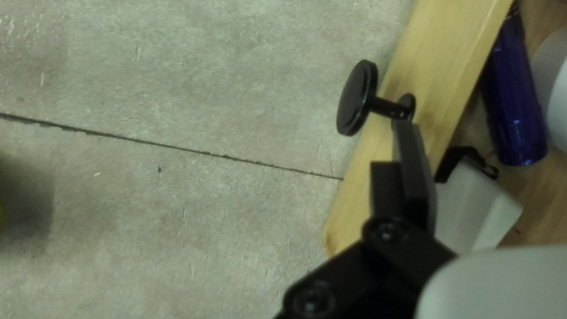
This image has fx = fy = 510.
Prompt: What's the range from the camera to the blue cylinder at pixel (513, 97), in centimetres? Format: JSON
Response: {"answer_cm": 20.9}

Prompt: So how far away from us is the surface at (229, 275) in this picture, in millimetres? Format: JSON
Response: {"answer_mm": 260}

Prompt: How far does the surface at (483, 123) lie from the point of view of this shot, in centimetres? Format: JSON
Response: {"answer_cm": 23.8}

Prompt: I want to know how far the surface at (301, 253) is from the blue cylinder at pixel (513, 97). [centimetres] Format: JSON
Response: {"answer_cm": 12.9}

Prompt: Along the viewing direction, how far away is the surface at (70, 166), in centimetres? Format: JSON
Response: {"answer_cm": 22.8}

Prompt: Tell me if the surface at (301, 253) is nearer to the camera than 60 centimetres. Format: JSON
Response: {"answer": true}

